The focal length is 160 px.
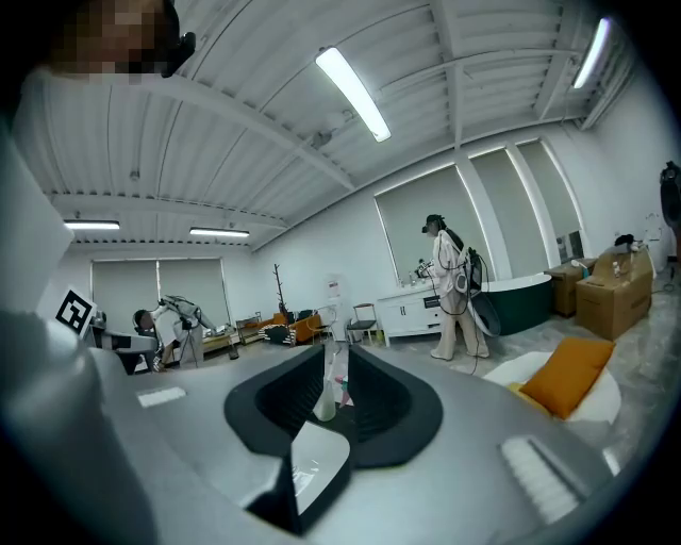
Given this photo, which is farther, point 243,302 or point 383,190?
point 243,302

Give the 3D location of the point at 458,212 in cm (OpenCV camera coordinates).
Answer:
(189.9, -83.6, 209.4)

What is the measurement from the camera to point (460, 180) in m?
2.028

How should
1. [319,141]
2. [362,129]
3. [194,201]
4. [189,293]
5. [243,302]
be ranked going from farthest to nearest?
[243,302], [189,293], [194,201], [362,129], [319,141]

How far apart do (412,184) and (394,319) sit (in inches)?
87.73

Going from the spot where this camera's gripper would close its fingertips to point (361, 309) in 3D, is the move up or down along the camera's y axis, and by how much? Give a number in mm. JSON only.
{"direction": "down", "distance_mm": 637}

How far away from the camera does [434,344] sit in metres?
1.771

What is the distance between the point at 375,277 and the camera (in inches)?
110.06

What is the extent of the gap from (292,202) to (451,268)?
2.877m

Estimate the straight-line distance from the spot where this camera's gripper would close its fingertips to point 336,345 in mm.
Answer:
2928

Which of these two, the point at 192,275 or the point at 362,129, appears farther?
the point at 192,275

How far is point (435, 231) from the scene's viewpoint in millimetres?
1516

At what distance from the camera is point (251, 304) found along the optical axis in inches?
167.48

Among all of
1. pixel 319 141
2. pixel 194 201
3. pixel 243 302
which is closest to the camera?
pixel 319 141

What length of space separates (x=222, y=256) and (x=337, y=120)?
431.8cm

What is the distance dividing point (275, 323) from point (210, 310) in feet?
5.792

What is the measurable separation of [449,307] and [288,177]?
106.81 inches

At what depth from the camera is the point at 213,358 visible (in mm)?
2699

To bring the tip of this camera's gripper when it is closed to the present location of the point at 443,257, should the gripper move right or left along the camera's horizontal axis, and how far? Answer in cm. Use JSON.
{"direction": "right", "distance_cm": 102.2}

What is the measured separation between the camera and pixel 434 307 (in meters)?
1.832

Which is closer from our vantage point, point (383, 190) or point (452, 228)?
point (452, 228)

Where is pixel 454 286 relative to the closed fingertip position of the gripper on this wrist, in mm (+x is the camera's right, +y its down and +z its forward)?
(1140, 147, 1222)

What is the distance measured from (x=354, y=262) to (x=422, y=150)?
2220 mm

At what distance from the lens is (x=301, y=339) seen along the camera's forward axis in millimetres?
2942

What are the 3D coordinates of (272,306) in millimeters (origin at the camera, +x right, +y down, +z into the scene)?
(-1792, 1137, 4311)

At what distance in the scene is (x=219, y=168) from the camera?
1.611m

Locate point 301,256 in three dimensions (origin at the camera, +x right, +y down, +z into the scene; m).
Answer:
(-0.806, -0.231, 3.691)
